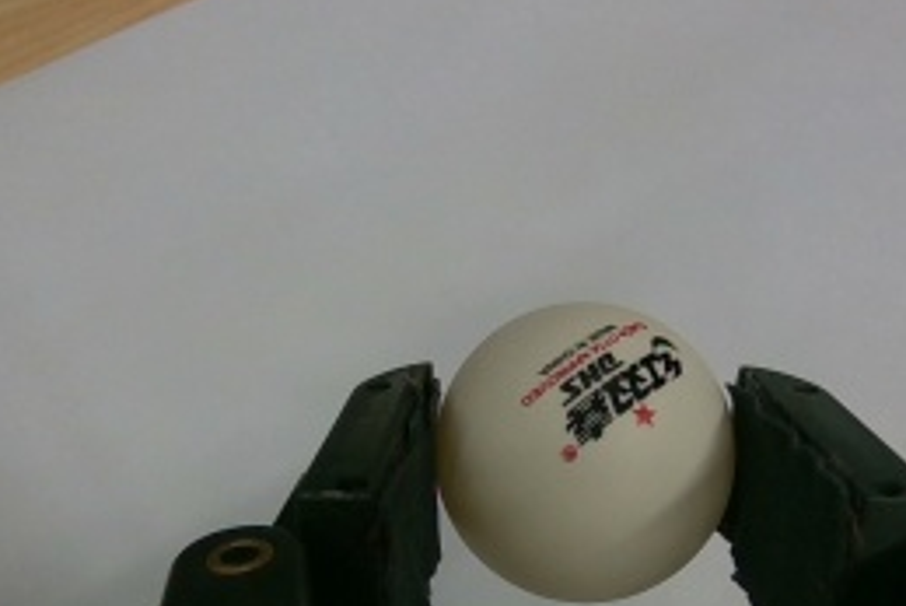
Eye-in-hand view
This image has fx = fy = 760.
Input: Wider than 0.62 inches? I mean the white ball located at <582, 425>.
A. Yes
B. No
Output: A
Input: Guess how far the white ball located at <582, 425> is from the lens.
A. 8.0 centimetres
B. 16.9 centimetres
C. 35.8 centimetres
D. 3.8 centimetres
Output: A
